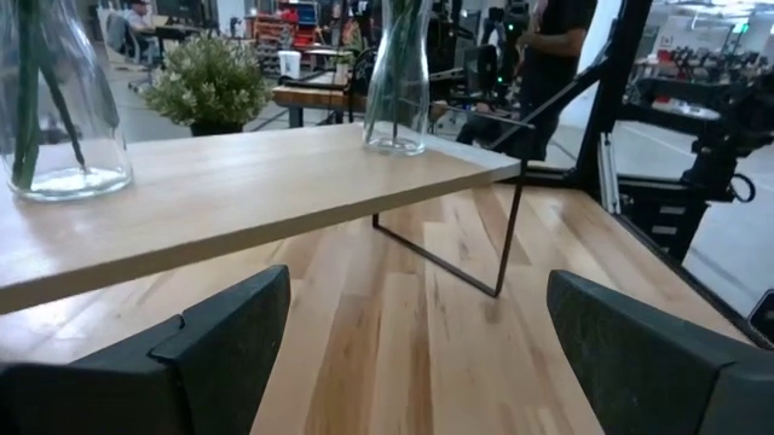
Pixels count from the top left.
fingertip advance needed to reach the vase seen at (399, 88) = 26.0 cm.
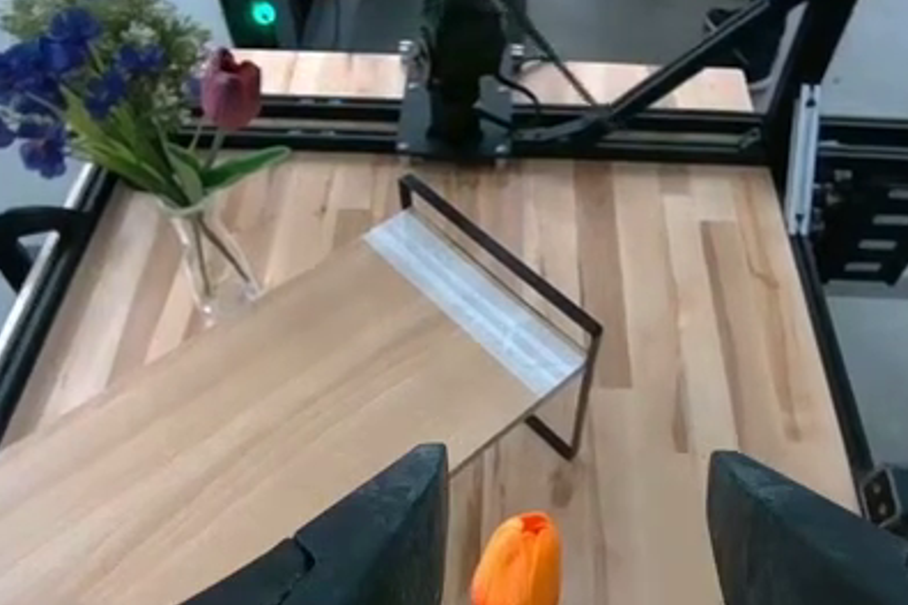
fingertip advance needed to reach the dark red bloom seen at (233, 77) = 36.1 cm.
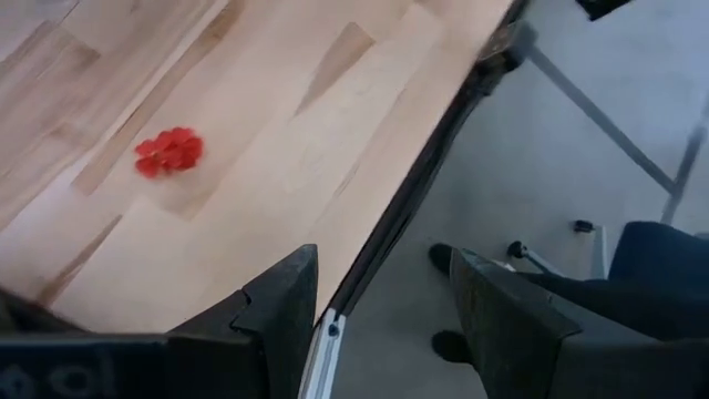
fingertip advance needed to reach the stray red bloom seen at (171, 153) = 18.7 cm.
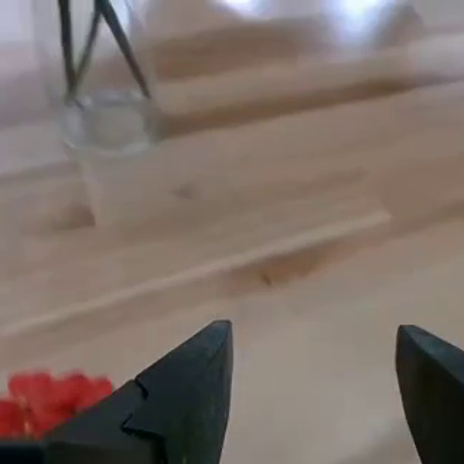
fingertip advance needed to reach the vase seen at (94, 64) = 21.2 cm.
